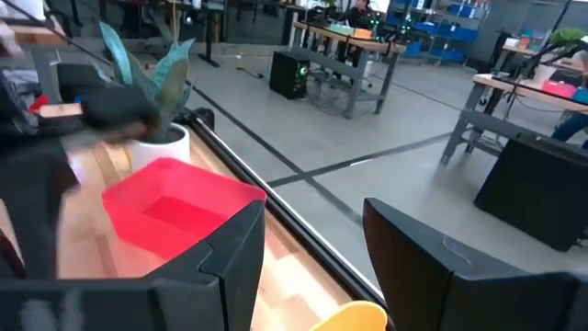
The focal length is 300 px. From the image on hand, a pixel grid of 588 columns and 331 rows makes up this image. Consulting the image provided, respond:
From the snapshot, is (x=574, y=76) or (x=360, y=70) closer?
(x=574, y=76)

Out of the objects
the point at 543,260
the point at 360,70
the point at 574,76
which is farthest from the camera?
the point at 360,70

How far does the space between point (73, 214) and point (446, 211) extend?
2158 mm

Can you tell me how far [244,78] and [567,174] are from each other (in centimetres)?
358.7

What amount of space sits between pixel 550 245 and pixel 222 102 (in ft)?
9.86

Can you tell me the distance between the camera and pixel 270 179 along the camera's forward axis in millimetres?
2075

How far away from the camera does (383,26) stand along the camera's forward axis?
3.22m

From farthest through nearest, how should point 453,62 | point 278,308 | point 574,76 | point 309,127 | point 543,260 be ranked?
point 453,62, point 309,127, point 574,76, point 543,260, point 278,308

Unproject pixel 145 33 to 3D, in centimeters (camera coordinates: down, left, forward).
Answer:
(-202.5, 227.3, 460.7)

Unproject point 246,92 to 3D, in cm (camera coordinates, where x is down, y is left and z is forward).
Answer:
(-88.6, 56.4, 368.9)

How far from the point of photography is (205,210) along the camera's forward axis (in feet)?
1.55

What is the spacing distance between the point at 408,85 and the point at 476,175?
2739mm

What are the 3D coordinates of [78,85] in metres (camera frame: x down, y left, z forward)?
(-0.472, 1.286, 1.785)

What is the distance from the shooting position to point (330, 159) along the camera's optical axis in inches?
97.87

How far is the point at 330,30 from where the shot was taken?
3326mm

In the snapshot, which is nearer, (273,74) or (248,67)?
(273,74)

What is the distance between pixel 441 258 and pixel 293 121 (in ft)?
9.99

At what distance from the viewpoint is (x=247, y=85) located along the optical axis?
391.7 centimetres

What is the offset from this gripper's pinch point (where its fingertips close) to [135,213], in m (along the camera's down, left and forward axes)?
(0.040, 0.196, 0.244)

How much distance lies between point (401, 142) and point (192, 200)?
2887mm

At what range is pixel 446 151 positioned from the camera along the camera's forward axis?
8.771ft

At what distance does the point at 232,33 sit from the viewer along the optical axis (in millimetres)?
5179

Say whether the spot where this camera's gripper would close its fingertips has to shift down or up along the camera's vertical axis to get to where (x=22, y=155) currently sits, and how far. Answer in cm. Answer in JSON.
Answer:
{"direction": "up", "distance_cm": 2.3}

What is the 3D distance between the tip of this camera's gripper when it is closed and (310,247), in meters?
0.34

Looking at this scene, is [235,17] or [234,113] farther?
[235,17]

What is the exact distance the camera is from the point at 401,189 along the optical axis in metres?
2.24

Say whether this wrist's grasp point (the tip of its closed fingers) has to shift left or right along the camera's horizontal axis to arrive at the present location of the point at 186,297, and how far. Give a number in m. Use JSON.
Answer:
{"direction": "left", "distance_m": 0.026}
